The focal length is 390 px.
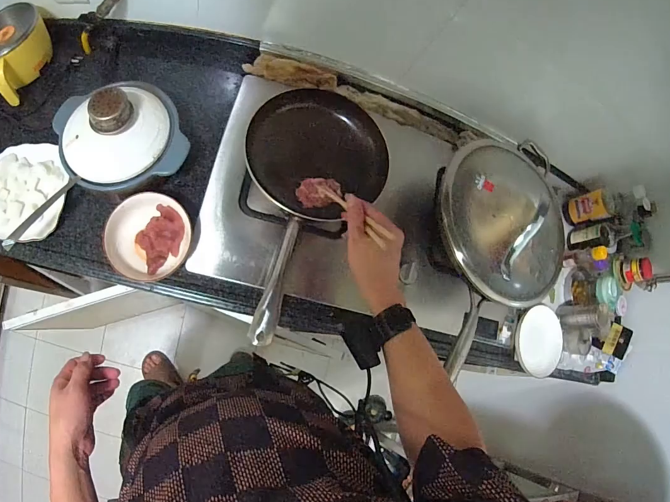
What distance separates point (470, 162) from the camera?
69.8 centimetres

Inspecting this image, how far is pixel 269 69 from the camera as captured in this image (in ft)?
2.477

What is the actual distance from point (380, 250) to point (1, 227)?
708mm

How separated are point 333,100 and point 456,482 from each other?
2.156ft

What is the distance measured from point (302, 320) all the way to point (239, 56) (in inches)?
23.24

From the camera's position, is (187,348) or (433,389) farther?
(187,348)

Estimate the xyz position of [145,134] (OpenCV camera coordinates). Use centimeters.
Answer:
(-30.5, -20.1, 56.6)

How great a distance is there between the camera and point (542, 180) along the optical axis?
2.539 feet

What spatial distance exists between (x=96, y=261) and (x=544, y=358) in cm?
104.8

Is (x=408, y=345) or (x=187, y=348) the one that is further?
(x=187, y=348)

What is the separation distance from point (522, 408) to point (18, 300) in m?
1.922

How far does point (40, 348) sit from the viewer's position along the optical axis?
1.110 meters

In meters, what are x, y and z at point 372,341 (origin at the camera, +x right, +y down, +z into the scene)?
(0.049, 0.114, 0.482)

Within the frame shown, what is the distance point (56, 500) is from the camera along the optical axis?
0.935 ft

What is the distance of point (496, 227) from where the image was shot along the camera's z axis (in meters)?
0.670

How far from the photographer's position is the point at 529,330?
94.3 cm

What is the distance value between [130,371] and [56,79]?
100.2 cm

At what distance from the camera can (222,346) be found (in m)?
1.356

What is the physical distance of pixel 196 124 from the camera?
0.713 metres

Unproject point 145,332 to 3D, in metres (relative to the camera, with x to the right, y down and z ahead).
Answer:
(-0.704, 0.293, 1.292)
